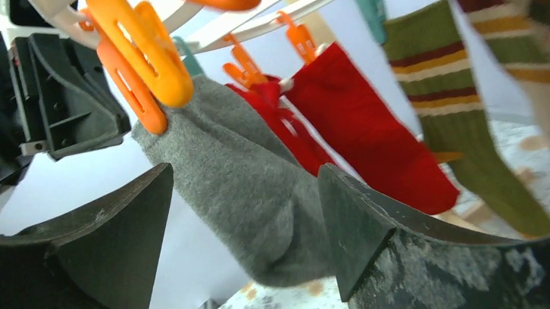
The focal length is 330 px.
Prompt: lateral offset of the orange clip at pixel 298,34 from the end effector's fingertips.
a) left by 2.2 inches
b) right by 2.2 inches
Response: b

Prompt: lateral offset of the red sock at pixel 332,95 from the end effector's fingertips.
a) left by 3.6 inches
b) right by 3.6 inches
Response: b

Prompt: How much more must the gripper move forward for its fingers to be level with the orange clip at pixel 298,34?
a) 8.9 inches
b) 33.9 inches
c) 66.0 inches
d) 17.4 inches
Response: a

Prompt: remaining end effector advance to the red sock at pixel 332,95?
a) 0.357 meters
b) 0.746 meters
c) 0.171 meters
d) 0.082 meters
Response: c

